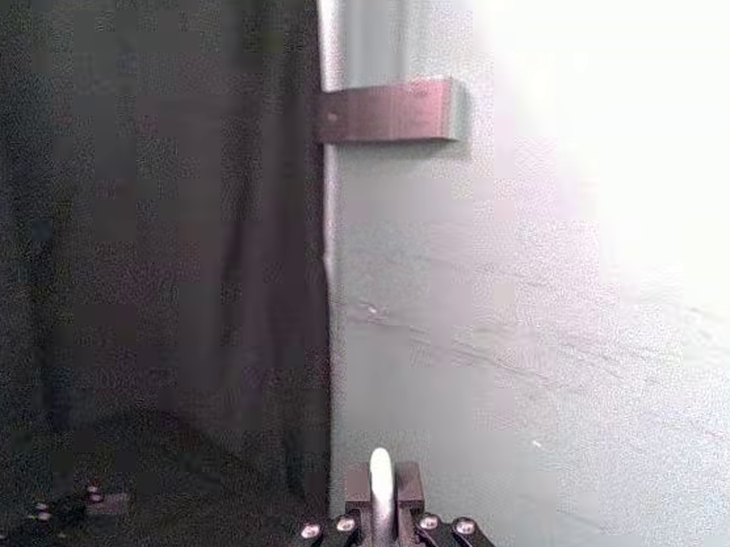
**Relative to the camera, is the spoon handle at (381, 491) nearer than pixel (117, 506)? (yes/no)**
yes

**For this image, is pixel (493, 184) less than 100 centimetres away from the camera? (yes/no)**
yes

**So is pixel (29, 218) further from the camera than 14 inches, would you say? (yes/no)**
yes

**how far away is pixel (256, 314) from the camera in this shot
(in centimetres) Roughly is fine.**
approximately 96 centimetres

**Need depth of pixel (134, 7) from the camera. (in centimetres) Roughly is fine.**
approximately 77 centimetres

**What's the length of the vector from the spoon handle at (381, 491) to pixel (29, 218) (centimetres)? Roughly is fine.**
approximately 78 centimetres

